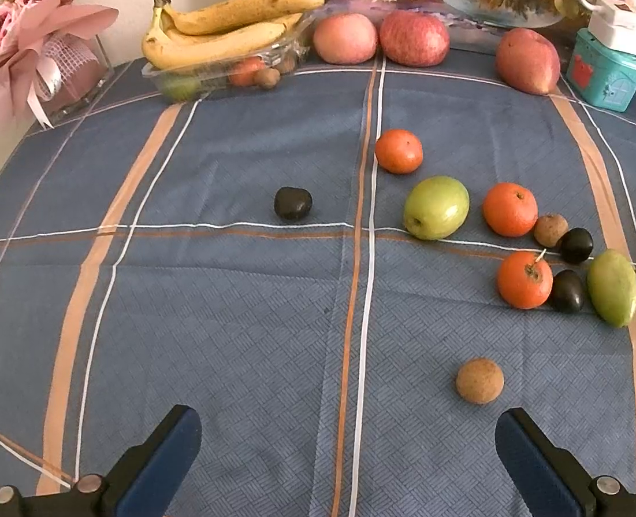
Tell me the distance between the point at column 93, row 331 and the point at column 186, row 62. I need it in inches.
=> around 11.2 inches
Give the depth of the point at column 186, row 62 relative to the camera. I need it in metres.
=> around 0.327 metres
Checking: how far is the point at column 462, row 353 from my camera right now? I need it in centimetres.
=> around 19.4 centimetres
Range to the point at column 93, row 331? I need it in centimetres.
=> around 23.6 centimetres
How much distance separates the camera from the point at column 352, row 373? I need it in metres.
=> around 0.197 metres
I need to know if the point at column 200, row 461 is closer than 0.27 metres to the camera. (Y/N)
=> Y
